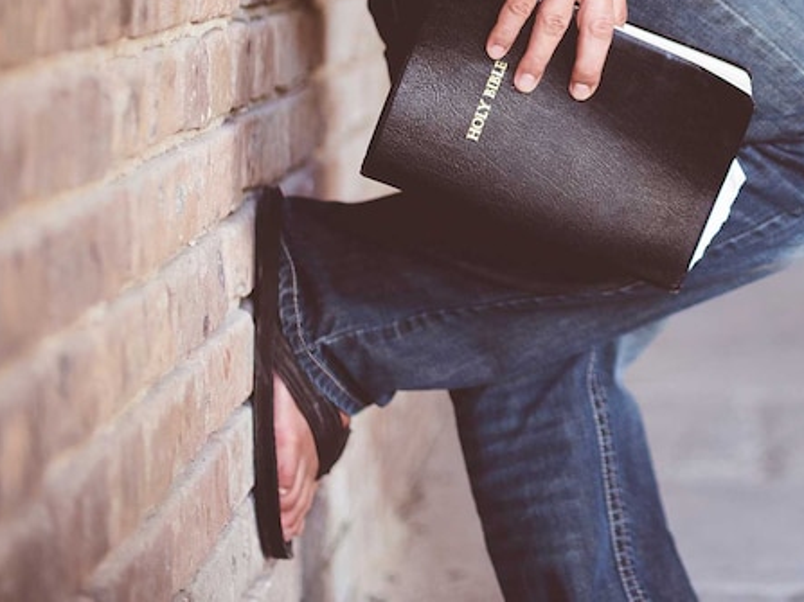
Question: From the camera, how far is the dark shoe? Tell me briefly.
Answer: The z-distance from the camera to the dark shoe is 1.71 m.

Question: If I'm looking through this camera, how far away is pixel x=596, y=239? Tell me briefly.
Answer: The camera is separated from pixel x=596, y=239 by 1.59 m.

Question: Work out how far the black leather book cover is from the camera's viewpoint. Tell me briefly.
Answer: The camera sees the black leather book cover at a depth of 1.58 m.

Question: In this picture, how far from the camera is pixel x=488, y=74? Tell me briefly.
Answer: The camera is separated from pixel x=488, y=74 by 1.57 m.

Question: distance from pixel x=596, y=239 to the dark shoe @ x=290, y=374? Tell me briefly.
Answer: The segment joining pixel x=596, y=239 and the dark shoe @ x=290, y=374 has a length of 0.26 m.

